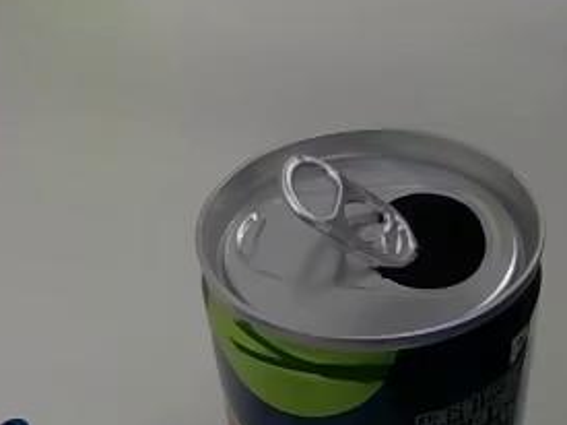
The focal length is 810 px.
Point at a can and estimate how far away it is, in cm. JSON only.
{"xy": [374, 339], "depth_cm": 10.6}
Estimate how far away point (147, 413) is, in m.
0.23
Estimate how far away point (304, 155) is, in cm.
13.3
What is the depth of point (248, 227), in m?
0.13
